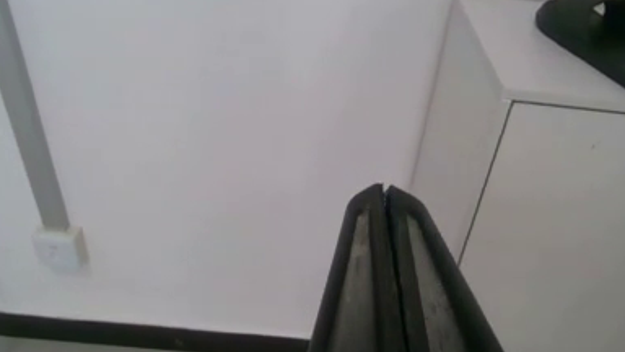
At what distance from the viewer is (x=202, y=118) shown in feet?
2.85

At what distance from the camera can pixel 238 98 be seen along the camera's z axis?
850mm

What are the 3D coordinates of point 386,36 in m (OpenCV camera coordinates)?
(0.109, -0.202, 0.788)

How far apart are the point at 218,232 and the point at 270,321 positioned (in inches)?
10.09

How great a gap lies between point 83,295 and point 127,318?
0.10 meters

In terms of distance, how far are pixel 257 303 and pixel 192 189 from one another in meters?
0.30

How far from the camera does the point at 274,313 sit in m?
1.10

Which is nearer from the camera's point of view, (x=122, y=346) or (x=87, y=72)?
(x=87, y=72)

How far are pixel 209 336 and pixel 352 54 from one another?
0.68 metres

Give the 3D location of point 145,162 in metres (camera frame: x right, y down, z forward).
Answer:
(-0.282, -0.022, 0.918)

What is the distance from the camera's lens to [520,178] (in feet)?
1.73

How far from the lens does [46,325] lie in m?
1.13

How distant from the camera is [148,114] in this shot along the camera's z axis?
0.87 m

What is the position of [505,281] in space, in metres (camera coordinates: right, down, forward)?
(0.232, 0.126, 0.613)

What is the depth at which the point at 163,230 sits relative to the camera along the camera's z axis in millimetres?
993

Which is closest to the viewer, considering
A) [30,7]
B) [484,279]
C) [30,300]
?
[484,279]

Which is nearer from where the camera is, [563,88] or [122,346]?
[563,88]

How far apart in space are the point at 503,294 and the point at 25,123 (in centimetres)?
77.0

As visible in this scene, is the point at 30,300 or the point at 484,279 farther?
the point at 30,300

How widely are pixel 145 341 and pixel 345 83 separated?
72.8 cm

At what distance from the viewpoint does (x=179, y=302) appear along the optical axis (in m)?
1.09

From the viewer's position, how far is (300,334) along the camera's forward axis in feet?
3.71

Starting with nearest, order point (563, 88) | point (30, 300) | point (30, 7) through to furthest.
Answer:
point (563, 88), point (30, 7), point (30, 300)
